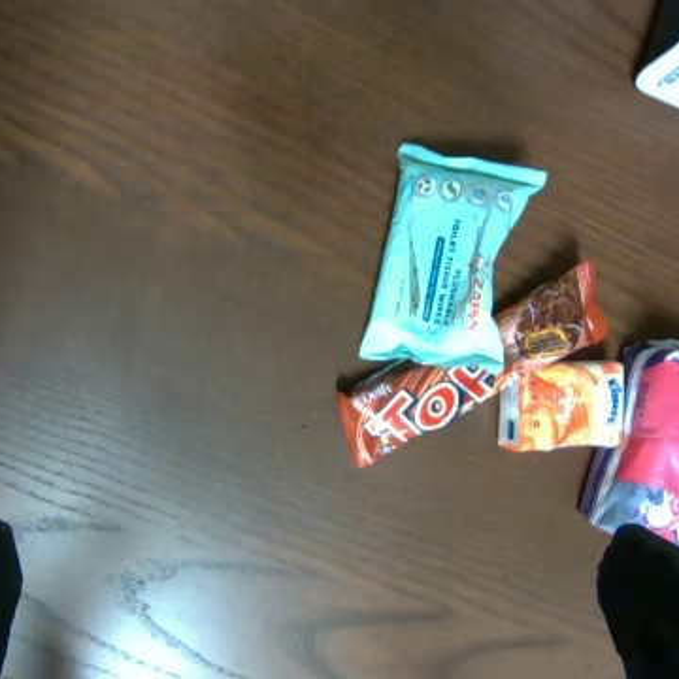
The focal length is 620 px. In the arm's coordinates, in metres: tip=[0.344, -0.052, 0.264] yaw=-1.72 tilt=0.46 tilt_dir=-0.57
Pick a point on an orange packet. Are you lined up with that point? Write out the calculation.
Orange packet: at (559, 398)
Going straight down, the gripper lands at: (213, 379)
Gap right in the image ≈ 0.207 m
Gap up in the image ≈ -0.010 m
Image right, in the arm's axes = (cos(yaw), sin(yaw)) = (cos(-1.72), sin(-1.72)) = (-0.149, -0.989)
Image up, in the arm's axes = (-sin(yaw), cos(yaw)) = (0.989, -0.149)
Move = gap right * image right + gap up * image up = 0.207 * (-0.149, -0.989) + (-0.010) * (0.989, -0.149) = (-0.041, -0.203) m
Target = tip + move = (0.344, -0.052) + (-0.041, -0.203) = (0.303, -0.255) m
Distance to move = sqrt((-0.041)^2 + (-0.203)^2) = 0.207 m
Lined up (within 0.02 m)? 0.207 >= 0.02, so no
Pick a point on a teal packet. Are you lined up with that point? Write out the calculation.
Teal packet: at (463, 195)
Going straight down, the gripper lands at: (213, 379)
Gap right in the image ≈ 0.138 m
Gap up in the image ≈ 0.108 m
Image right, in the arm's axes = (cos(yaw), sin(yaw)) = (cos(-1.72), sin(-1.72)) = (-0.149, -0.989)
Image up, in the arm's axes = (-sin(yaw), cos(yaw)) = (0.989, -0.149)
Move = gap right * image right + gap up * image up = 0.138 * (-0.149, -0.989) + 0.108 * (0.989, -0.149) = (0.086, -0.153) m
Target = tip + move = (0.344, -0.052) + (0.086, -0.153) = (0.430, -0.205) m
Distance to move = sqrt(0.086^2 + (-0.153)^2) = 0.176 m
Lined up (within 0.02 m)? 0.176 >= 0.02, so no
